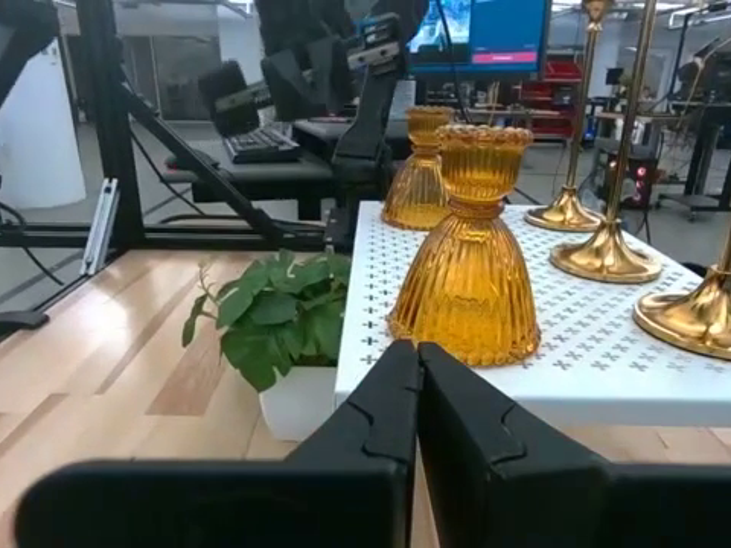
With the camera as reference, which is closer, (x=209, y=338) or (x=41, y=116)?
(x=209, y=338)

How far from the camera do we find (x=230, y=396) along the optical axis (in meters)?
0.41

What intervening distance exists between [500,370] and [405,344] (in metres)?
0.11

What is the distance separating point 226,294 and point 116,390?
17.5 cm

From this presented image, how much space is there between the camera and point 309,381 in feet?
1.08

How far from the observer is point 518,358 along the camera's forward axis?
0.21 metres

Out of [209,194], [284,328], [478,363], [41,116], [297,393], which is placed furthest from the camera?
[41,116]

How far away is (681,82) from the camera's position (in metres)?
4.15

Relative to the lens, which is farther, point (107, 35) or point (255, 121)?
point (107, 35)

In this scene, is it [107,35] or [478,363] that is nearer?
[478,363]

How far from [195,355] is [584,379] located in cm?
37.0

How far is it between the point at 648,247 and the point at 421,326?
0.760 ft

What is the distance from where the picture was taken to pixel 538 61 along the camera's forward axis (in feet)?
3.18

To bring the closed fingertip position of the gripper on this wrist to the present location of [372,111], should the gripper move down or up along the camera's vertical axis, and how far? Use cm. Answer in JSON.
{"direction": "up", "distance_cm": 24.8}

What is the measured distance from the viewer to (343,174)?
0.72m

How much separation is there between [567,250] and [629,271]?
0.04 m

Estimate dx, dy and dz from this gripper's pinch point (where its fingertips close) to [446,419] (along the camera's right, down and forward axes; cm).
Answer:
(0.1, 0.3, -3.4)

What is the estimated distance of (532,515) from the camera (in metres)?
0.05

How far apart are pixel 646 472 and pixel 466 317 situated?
171 mm

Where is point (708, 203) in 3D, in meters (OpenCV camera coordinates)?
(3.174, -0.654, 4.522)

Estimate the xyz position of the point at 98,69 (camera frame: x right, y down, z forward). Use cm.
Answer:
(-35.6, -27.3, 65.9)

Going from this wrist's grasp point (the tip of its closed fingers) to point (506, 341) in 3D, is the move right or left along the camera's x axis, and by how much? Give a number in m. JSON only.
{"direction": "right", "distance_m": 0.047}

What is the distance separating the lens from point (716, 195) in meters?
4.57

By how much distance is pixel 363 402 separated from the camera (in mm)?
74

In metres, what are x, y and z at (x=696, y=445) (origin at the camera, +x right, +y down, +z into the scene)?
(0.244, 0.126, 0.358)

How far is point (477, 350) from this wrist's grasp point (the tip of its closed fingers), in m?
0.10

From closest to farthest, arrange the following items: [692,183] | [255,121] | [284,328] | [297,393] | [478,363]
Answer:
1. [478,363]
2. [284,328]
3. [297,393]
4. [255,121]
5. [692,183]
